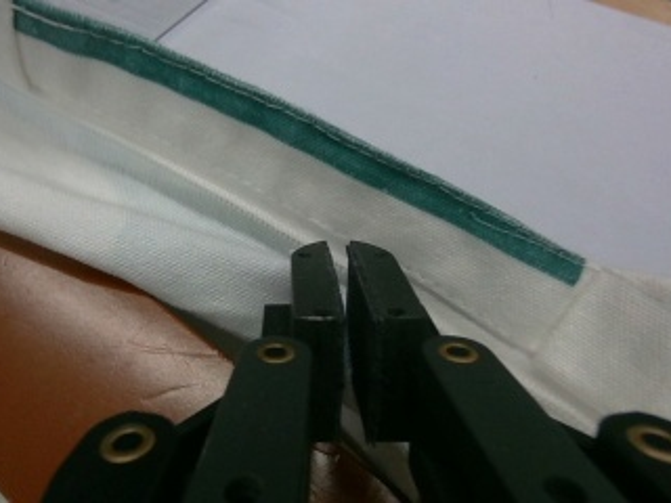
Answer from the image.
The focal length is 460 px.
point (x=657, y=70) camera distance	291 millimeters
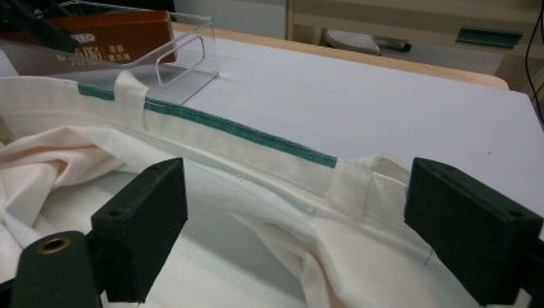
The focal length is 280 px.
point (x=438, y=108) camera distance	334 millimeters
